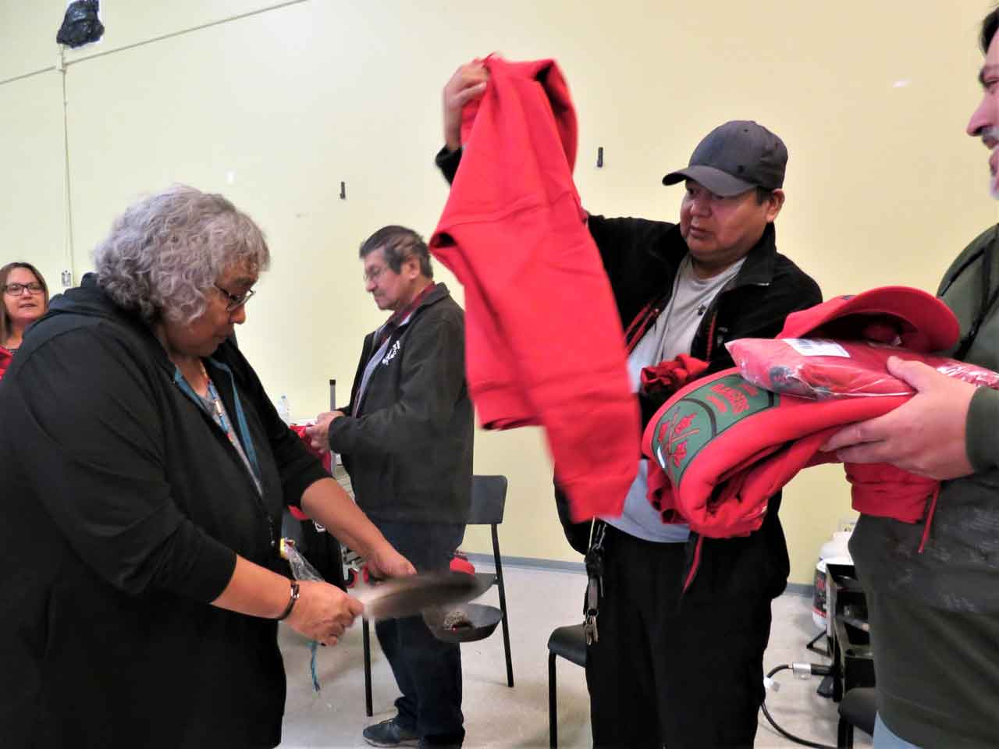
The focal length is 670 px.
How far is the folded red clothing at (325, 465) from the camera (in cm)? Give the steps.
Edges: (309, 422), (308, 520)
Physical span: about 37.7 cm
Span in the image = sqrt((309 - 308)^2 + (520 - 422)^2) = 98 px
Depth = focal length * physical span / span in the image = 670 * 37.7 / 98 = 257.7 cm
